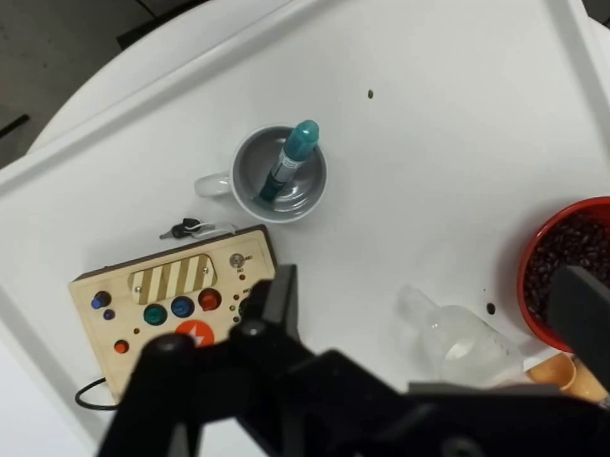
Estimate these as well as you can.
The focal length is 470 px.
<question>How far from the camera would you say the surface at (32, 87) is?</question>
<answer>I'd say 128.8cm.</answer>
<question>Going by depth from the camera, is the surface at (227, 377) the nearer one relative to the surface at (286, 98)? (Y/N)</question>
<answer>Y.</answer>
<question>Please report the distance between the lens and the surface at (18, 184).</question>
<answer>48.1cm.</answer>
<question>Distance of the surface at (389, 61) from the lens?</question>
<answer>I'd estimate 45.2cm.</answer>
